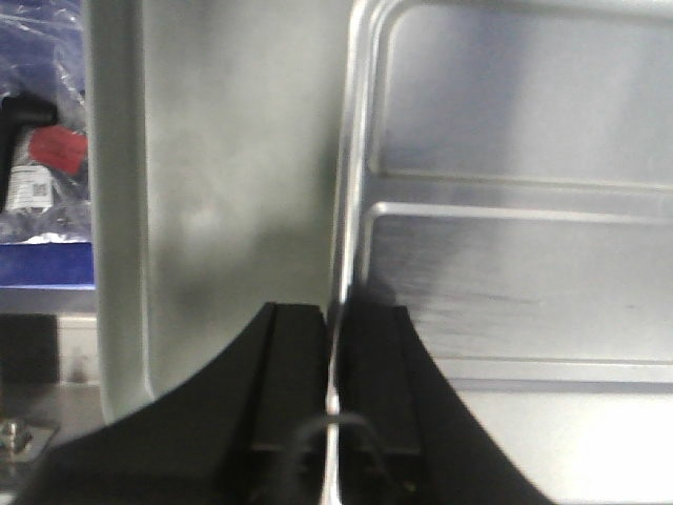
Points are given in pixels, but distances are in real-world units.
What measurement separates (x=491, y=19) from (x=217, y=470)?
0.104m

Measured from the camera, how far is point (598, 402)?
0.146 meters

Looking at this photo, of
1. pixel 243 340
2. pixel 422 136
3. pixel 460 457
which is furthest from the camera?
pixel 422 136

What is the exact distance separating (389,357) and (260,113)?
2.76 inches

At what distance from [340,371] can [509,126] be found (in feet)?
0.229

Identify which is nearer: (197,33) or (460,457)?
(460,457)

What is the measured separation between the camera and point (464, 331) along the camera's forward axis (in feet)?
0.458

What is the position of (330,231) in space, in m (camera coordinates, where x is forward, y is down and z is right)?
(0.139, 0.001, 0.002)

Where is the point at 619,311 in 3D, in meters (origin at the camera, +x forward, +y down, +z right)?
(0.140, 0.022, 0.079)

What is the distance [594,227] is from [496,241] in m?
0.025

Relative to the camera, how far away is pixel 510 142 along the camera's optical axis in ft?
0.417

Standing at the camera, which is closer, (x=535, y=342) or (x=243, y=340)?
(x=243, y=340)

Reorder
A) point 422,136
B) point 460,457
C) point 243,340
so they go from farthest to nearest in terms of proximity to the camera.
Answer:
point 422,136 → point 243,340 → point 460,457

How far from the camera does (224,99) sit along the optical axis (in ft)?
0.427

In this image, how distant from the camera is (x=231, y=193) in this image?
0.447ft

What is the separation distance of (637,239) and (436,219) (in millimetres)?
52

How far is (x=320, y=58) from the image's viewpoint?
12.6cm

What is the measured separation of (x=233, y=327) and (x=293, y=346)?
0.187 feet

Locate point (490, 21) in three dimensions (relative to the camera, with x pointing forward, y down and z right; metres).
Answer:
(0.115, -0.045, 0.036)

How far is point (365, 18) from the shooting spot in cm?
11.7

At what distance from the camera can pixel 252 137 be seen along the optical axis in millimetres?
132

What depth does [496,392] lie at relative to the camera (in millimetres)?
144

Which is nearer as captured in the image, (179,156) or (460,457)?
(460,457)
